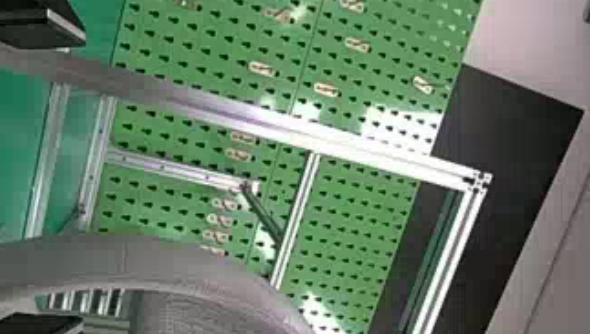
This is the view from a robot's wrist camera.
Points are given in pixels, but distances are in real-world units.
Work out how far the spot at pixel (519,203) is from the spot at pixel (21,263).
Answer:
Looks like 172.8 centimeters.
Work out how far the spot at pixel (271,329) is from the spot at pixel (6,156).
Answer:
Looks like 45.9 centimeters.
Work out how far the spot at pixel (163,267) is from the spot at pixel (181,10).
Answer:
Looks like 99.7 centimeters.
quick q: the spot at pixel (161,298) farther from cam than the spot at pixel (21,263)? Return a boolean.
Answer:
True
What's the range from the camera to the spot at pixel (163,267)?
Answer:
16.6 centimeters, roughly.
Along the viewing direction, how far away is the spot at pixel (181,10)?
Answer:
102.1 centimeters from the camera.
Which of these two is further from the camera: the spot at pixel (519,203), the spot at pixel (271,329)?
Answer:
I think the spot at pixel (519,203).
